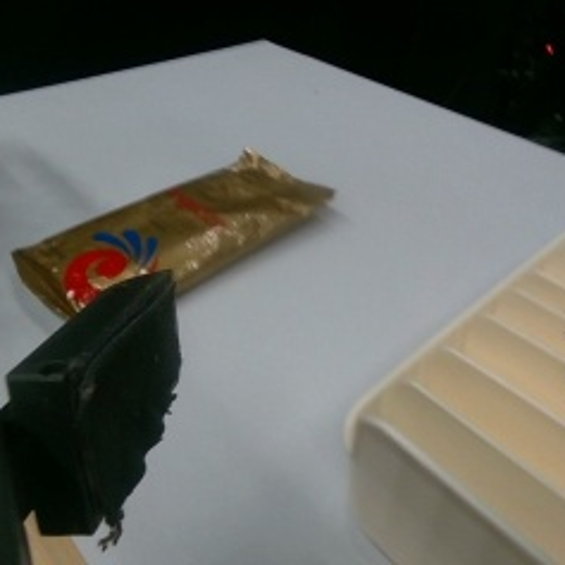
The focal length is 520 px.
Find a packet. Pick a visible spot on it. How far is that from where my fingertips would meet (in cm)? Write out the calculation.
Where the fingertips would meet: at (364, 318), depth ≈ 11.2 cm
Packet: at (165, 232), depth ≈ 32.1 cm
Forward = object depth - fingertip depth = 32.1 - 11.2 = 20.9 cm
Right of the fingertips ≈ -10.6 cm
Down from the fingertips ≈ -3.8 cm
Straight-line distance = sqrt(forward^2 + right^2 + down^2) = sqrt(20.9^2 + (-10.6)^2 + (-3.8)^2) = 23.7 cm
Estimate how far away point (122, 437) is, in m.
0.07
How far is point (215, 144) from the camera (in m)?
0.47
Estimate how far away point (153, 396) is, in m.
0.09
